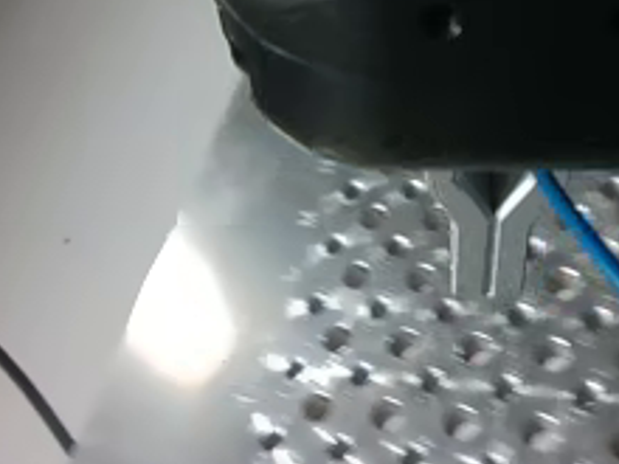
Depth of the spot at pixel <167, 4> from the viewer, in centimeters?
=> Roughly 172cm.
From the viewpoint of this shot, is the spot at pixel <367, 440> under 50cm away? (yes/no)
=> Yes.
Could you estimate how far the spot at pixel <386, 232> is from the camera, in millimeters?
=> The spot at pixel <386, 232> sits about 248mm away.
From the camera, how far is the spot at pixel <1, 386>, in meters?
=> Roughly 1.31m.
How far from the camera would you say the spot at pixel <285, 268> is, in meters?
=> 0.26m or so.
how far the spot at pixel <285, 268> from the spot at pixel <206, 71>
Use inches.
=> Around 52in, point to point.
